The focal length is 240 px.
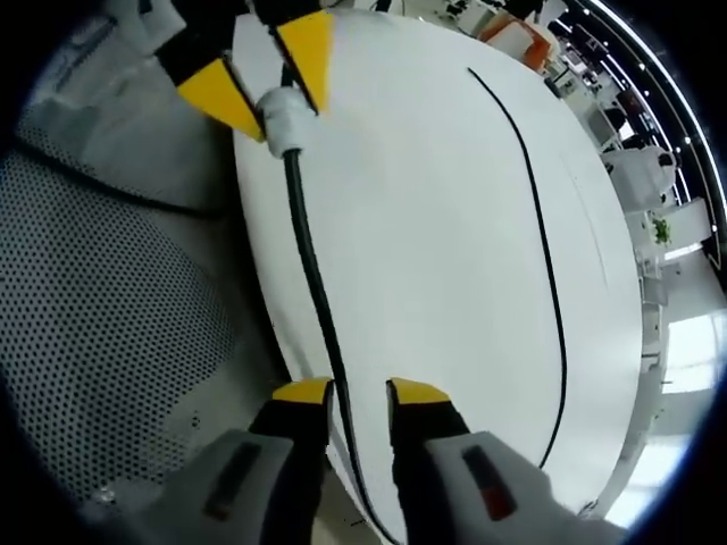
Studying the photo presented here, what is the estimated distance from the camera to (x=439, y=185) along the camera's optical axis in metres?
0.209

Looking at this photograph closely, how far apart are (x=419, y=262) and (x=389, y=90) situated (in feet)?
0.688

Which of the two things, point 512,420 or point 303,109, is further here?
point 512,420

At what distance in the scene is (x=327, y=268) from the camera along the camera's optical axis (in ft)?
0.555

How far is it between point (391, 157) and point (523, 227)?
0.573 feet

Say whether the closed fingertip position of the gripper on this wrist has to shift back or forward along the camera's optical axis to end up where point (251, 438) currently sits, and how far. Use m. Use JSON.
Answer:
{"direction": "back", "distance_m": 0.072}

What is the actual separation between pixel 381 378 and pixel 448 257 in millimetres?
114

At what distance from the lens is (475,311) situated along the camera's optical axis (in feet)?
0.645

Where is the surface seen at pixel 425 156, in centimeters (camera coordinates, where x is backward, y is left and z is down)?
(-21.2, -6.0, -11.8)

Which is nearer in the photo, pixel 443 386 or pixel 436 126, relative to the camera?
pixel 443 386

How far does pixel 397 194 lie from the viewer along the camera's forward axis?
194 millimetres

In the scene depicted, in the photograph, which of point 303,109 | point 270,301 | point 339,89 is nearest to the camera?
point 303,109

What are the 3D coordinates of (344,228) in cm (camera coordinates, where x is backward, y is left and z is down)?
(-17.7, 1.5, -3.5)

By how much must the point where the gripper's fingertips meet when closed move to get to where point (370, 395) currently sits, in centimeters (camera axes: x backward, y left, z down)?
(-3.6, -0.1, 2.7)

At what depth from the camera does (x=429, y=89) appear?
0.240 metres

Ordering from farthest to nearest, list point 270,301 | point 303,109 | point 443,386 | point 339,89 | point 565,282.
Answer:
point 565,282
point 339,89
point 443,386
point 270,301
point 303,109

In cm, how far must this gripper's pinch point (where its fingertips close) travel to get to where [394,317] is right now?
6.2

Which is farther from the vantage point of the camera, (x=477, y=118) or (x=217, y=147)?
(x=477, y=118)

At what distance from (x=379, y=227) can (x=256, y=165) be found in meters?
0.114

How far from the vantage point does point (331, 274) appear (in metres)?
0.169

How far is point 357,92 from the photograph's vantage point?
0.206 metres

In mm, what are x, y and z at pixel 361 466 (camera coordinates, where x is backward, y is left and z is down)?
(-148, 2, 153)

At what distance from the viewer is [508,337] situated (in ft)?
0.667

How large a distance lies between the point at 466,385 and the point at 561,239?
26.4cm

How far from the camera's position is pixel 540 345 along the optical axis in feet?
0.708

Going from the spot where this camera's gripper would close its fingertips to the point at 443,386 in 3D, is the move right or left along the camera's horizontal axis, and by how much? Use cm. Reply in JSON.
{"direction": "right", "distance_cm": 6.2}

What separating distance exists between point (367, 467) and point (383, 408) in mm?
58
